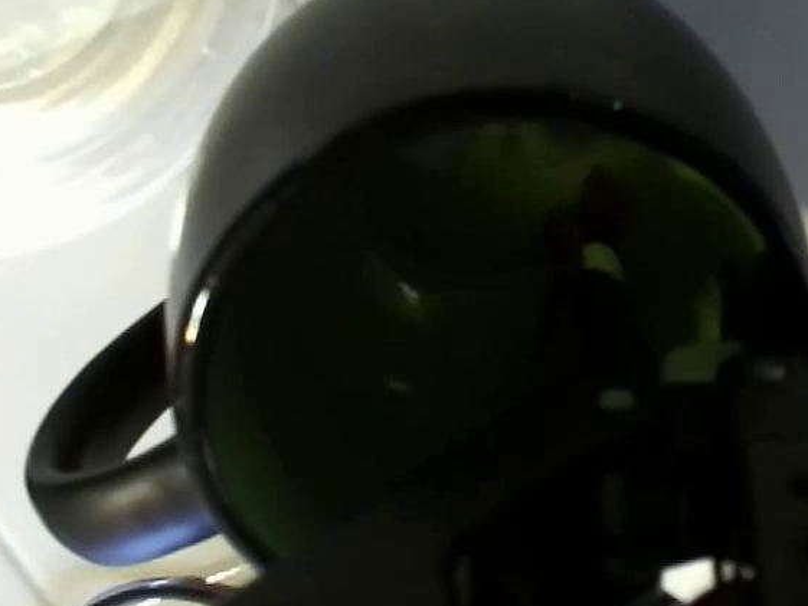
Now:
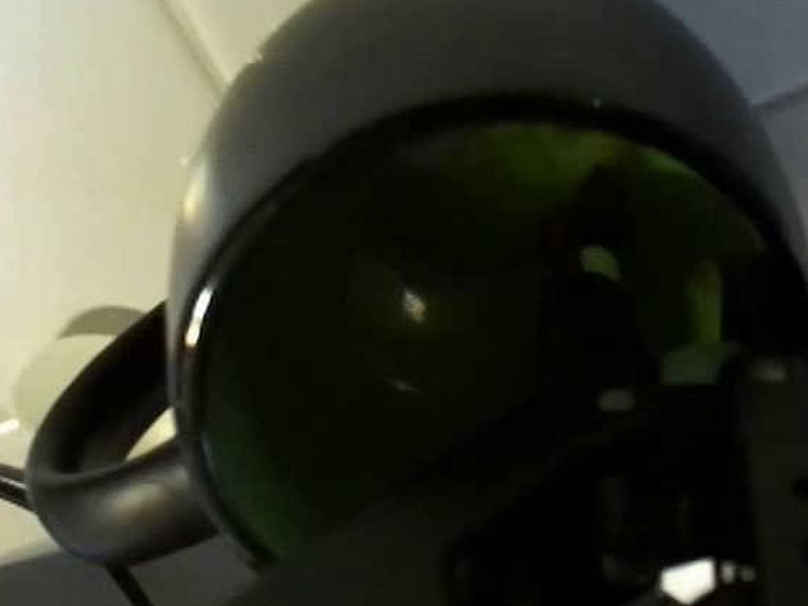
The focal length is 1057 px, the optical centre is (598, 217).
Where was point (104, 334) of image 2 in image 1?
hidden
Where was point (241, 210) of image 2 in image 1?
moved
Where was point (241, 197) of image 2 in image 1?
moved
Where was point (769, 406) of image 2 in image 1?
on the gripper
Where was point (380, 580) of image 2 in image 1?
on the gripper
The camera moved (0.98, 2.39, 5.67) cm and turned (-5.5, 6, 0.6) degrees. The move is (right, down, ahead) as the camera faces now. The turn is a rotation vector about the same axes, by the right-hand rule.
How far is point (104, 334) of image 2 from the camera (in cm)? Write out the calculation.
Same point in image 1: hidden, so can't triangulate
Depth by eye ≈ 24.9 cm
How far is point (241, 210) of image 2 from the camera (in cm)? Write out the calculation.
Same point in image 1: it moved, so can't triangulate
Depth by eye ≈ 13.4 cm
